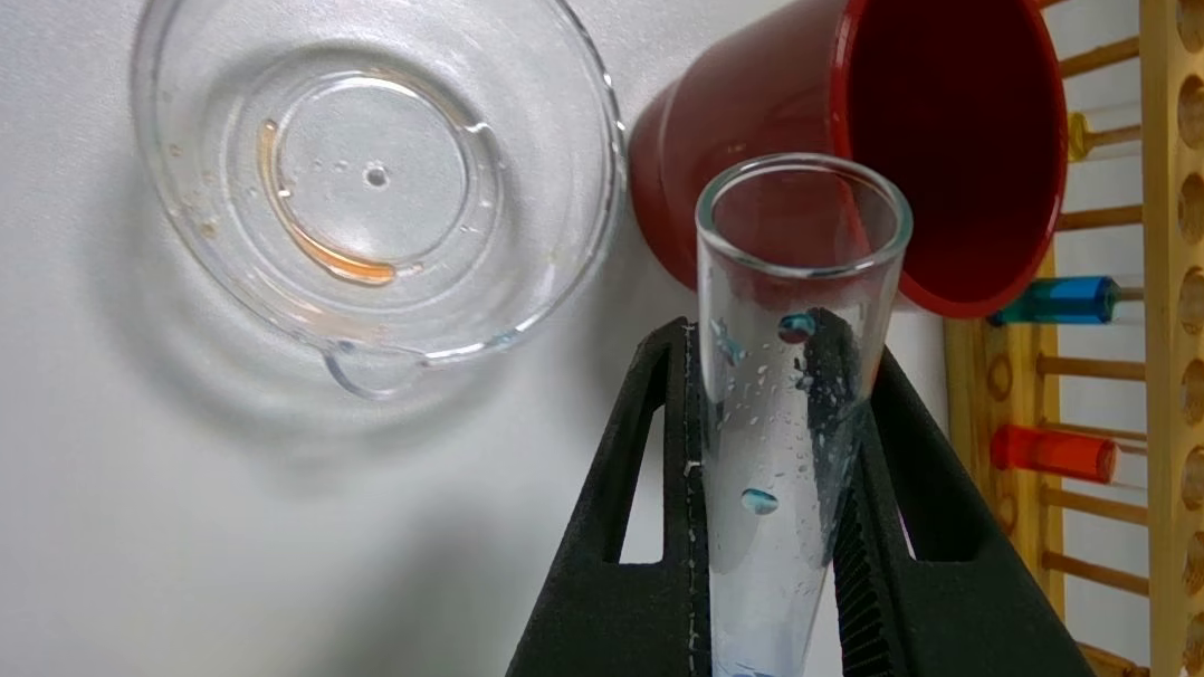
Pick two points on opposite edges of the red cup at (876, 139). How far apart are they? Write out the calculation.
Real span ≈ 11.1 cm
Endpoints: (632, 139), (1067, 139)
Apparent span = 1067 − 632 = 435 px
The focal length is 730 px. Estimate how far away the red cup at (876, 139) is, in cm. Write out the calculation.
Distance from the camera = focal length × real span ÷ apparent span = 730 × 11.1 ÷ 435 = 18.6 cm
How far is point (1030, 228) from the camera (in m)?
0.177
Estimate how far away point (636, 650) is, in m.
0.108
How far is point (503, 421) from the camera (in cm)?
19.1
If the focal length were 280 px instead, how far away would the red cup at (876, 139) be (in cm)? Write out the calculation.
Distance from the camera = focal length × real span ÷ apparent span = 280 × 11.1 ÷ 435 = 7.1 cm
